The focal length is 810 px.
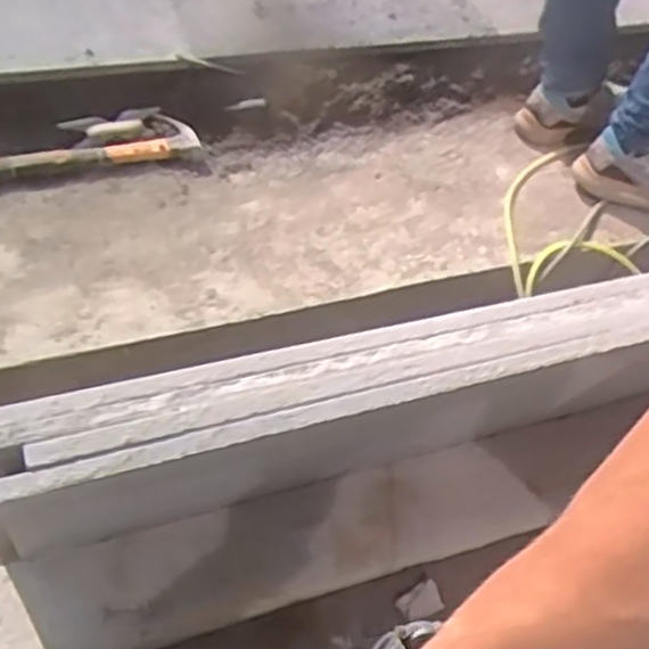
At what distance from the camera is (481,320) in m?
0.743

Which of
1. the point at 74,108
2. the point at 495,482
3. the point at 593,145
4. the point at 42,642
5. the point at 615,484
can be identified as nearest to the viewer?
the point at 615,484

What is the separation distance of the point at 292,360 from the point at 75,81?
744 mm

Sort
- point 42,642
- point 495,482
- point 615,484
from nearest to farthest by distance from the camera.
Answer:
1. point 615,484
2. point 42,642
3. point 495,482

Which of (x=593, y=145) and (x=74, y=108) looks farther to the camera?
(x=593, y=145)

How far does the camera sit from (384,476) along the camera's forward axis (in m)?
0.889

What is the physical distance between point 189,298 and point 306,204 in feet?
0.867

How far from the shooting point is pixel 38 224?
1.127 m

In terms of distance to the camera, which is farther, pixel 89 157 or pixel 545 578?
pixel 89 157

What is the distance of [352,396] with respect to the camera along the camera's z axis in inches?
26.32

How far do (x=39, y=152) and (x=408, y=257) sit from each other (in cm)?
56.4

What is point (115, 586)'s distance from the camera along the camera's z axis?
2.520 feet

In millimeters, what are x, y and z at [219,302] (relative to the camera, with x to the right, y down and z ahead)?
(-144, -30, 1104)

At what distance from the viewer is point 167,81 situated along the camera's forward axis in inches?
49.57

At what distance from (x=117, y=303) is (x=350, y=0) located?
754mm

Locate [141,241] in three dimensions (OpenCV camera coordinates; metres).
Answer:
(-0.259, -0.117, 1.145)

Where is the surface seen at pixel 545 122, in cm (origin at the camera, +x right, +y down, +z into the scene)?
(38.2, -34.9, 141.7)

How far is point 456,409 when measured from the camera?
2.468 feet

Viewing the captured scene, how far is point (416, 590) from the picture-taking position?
0.849 metres

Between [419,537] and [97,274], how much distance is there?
1.807 ft

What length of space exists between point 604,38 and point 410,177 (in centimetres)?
42.9

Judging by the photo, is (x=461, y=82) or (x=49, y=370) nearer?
(x=49, y=370)

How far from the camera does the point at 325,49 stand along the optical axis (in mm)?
1402
